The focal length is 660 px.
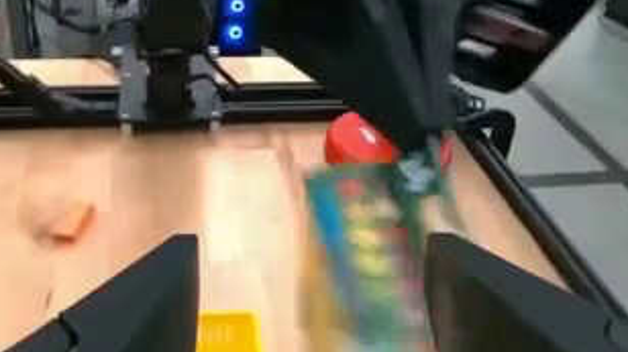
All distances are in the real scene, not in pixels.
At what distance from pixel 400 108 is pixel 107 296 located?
0.130 m

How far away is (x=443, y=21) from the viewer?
207 mm

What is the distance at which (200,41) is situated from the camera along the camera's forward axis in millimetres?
752

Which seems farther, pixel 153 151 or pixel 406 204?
pixel 153 151

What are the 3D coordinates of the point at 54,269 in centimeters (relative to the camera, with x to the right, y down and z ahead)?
(-23.8, 8.6, 59.1)

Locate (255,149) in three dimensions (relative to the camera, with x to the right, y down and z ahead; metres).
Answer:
(-0.071, -0.032, 0.791)

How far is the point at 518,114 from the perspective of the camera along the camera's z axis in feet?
8.975

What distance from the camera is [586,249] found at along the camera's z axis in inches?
81.08

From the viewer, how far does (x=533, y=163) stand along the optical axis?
2445 millimetres

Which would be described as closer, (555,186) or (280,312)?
(280,312)

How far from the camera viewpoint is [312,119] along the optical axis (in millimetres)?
857

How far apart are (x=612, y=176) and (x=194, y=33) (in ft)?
6.781

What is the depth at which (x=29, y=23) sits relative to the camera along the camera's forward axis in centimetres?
202.8

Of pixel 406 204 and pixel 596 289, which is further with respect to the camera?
pixel 596 289

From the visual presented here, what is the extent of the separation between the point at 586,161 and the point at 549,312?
2.591 meters

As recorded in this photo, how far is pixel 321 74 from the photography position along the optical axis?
0.723 ft

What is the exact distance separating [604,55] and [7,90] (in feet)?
10.488

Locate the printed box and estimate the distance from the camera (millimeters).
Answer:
(374, 296), 177 millimeters
